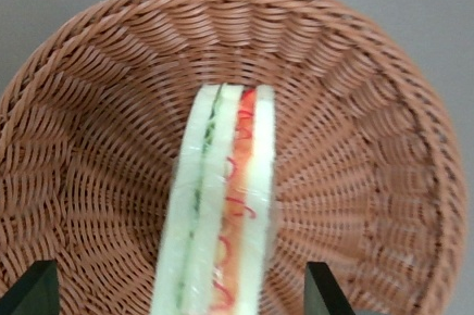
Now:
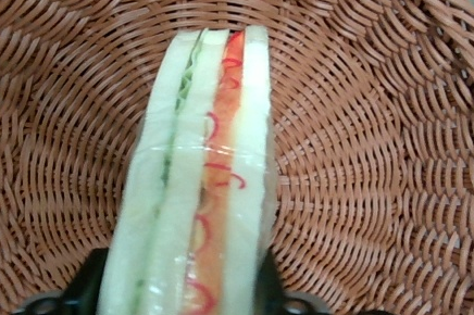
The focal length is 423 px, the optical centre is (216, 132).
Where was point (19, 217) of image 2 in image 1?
[62, 223]
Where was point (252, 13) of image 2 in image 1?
[261, 71]
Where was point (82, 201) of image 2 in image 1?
[115, 212]
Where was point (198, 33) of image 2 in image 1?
[218, 87]
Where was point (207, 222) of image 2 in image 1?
[228, 242]
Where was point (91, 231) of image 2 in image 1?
[121, 237]
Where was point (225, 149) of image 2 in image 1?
[241, 188]
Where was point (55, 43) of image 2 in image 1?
[103, 86]
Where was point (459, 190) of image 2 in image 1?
[415, 220]
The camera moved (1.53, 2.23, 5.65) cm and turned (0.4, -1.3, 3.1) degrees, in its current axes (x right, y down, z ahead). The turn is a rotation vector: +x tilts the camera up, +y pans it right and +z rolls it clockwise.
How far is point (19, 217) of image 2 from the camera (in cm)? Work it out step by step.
Same point in image 1: (62, 223)
Lens distortion: small
Corrected for the turn = (62, 223) rotated by (-0.4, 1.3, -3.1) degrees = (78, 233)
Parallax in x = 78 - 19 = 59 px
Pixels from centre = 78 - 216 = -138 px
Depth = (focal length * move right - pixels from centre * move ahead) / parallax = (423 * 1.53 - (-138) * 5.65) / 59 = (647.19 - (-779.7)) / 59 = 1426.89 / 59 = 24.2 cm
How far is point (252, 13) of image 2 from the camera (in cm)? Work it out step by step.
Same point in image 1: (261, 71)
Lens distortion: small
Corrected for the turn = (261, 71) rotated by (-0.4, 1.3, -3.1) degrees = (267, 71)
Parallax in y = 71 - 13 = 58 px
Pixels from centre = 71 - 132 = -61 px
Depth = (focal length * move down - pixels from centre * move ahead) / parallax = (423 * 2.23 - (-61) * 5.65) / 58 = (943.29 - (-344.65)) / 58 = 1287.94 / 58 = 22.2 cm
